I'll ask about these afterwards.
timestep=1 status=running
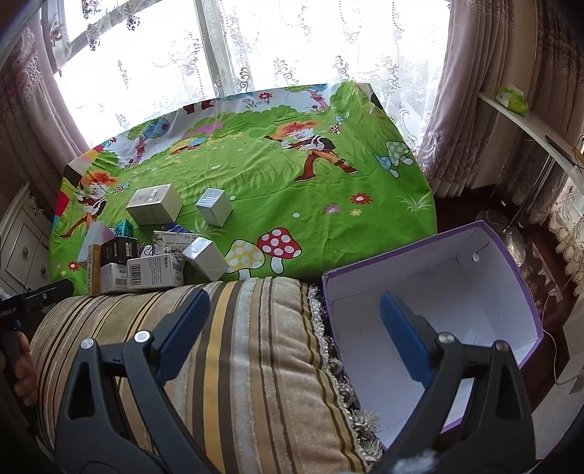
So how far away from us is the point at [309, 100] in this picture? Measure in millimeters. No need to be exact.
610 mm
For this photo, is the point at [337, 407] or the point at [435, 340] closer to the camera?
The point at [435, 340]
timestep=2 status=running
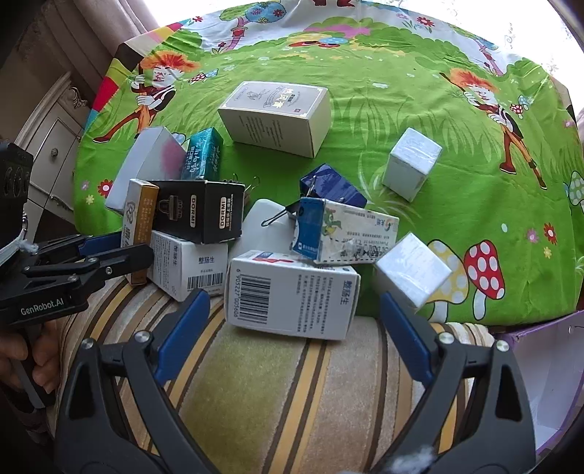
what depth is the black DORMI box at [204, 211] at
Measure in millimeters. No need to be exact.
123 mm
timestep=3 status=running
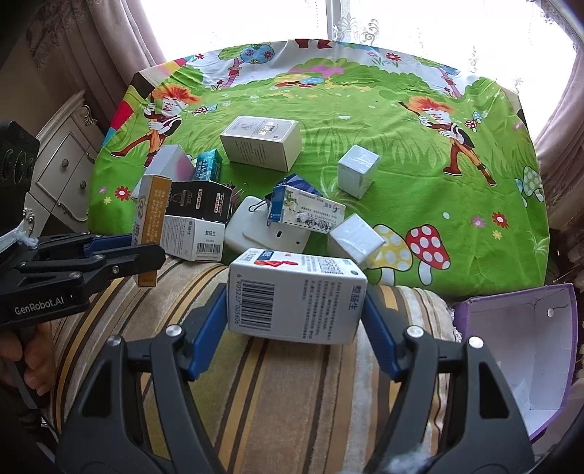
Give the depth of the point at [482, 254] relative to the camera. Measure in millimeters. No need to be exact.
205 mm
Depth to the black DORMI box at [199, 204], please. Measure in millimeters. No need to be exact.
201 mm
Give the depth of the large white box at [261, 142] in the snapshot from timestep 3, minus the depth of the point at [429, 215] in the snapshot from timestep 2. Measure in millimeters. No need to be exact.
86 mm
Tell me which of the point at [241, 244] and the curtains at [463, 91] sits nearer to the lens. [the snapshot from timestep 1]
The point at [241, 244]
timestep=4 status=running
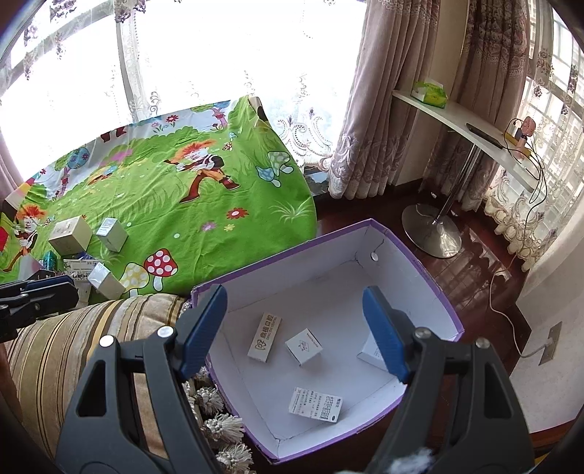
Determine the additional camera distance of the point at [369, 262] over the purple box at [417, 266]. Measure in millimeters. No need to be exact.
102 mm
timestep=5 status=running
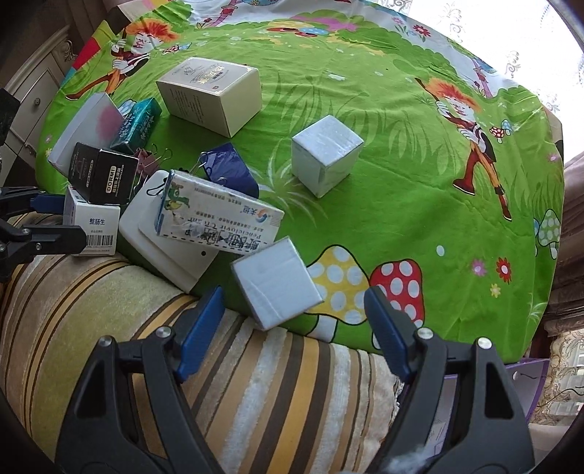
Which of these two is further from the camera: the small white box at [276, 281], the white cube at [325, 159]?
The white cube
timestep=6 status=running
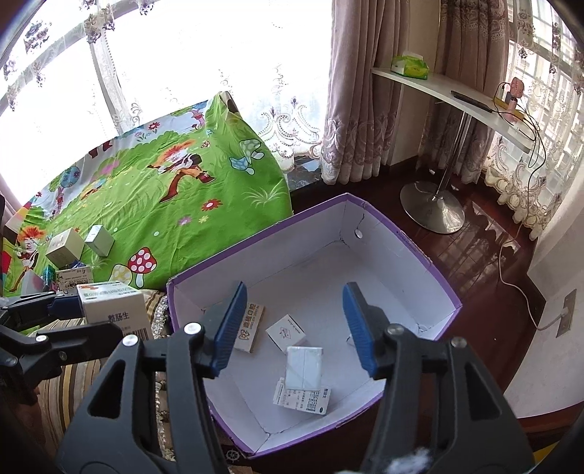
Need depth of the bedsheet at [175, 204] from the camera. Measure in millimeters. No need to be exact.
368 mm
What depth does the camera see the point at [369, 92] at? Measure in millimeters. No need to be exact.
788 mm
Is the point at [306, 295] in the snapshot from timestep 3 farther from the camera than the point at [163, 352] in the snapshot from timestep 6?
Yes
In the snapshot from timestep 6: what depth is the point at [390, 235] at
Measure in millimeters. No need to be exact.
303 mm
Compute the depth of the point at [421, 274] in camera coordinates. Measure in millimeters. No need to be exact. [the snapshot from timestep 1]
361 mm
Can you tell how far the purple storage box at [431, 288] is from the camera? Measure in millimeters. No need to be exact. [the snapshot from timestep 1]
341 mm
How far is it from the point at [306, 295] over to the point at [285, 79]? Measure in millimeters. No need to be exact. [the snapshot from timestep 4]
784 mm
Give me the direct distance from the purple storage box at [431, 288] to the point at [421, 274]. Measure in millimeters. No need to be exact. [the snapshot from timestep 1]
34 mm
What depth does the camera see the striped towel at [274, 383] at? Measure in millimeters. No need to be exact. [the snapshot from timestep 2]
93 mm
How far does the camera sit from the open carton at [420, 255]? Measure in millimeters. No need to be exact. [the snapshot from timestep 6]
261 mm
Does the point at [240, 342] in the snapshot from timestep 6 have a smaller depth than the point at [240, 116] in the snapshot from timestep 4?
Yes
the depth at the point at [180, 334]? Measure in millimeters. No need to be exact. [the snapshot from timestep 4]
71 mm
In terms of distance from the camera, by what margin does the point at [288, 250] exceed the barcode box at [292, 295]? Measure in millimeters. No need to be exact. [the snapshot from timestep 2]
43 mm
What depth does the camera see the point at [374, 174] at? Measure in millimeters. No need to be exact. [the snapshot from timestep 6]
1193 mm
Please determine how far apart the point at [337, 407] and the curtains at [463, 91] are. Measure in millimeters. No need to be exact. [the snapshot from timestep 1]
1001 mm
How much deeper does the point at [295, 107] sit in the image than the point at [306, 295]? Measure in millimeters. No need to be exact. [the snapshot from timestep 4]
493 mm
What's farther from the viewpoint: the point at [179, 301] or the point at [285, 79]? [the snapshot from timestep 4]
The point at [285, 79]
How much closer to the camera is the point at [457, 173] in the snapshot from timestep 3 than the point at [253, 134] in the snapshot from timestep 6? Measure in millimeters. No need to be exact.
139 mm
